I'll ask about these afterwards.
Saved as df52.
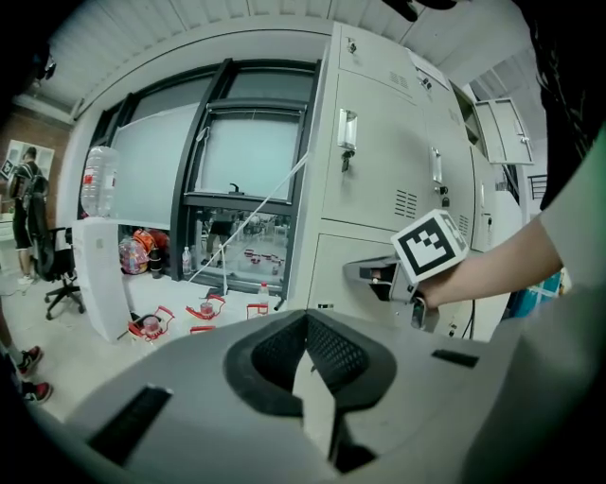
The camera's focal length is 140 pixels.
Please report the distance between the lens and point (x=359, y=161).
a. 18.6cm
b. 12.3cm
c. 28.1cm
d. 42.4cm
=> c
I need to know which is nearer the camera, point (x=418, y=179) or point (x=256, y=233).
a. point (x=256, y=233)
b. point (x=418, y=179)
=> b
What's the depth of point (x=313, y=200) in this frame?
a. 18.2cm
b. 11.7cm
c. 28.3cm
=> c
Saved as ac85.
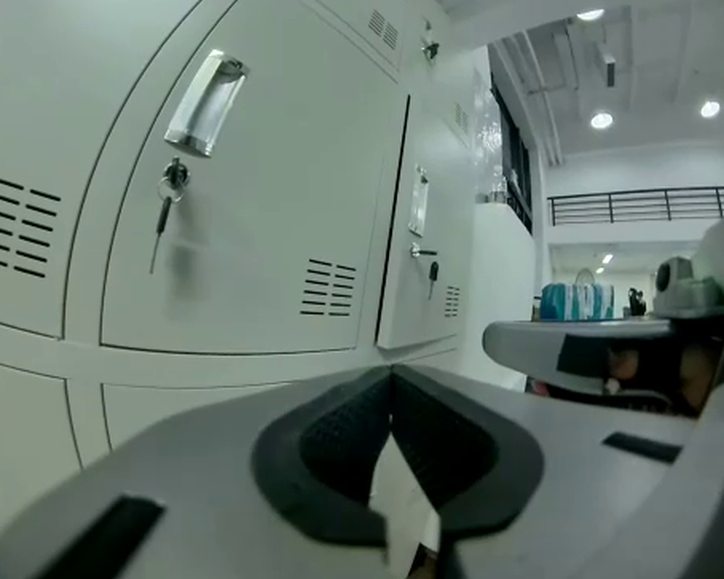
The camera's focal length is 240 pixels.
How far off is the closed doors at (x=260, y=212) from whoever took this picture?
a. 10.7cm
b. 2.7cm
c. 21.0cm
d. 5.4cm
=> c
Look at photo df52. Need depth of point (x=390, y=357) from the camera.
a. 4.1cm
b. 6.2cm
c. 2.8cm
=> a
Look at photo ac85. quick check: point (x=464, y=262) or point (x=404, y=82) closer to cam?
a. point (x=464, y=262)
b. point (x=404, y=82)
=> b
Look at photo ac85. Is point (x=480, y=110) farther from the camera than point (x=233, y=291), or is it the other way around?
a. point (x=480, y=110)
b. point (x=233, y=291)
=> a
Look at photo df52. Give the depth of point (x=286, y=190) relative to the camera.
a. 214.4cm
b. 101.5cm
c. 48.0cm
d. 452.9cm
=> b
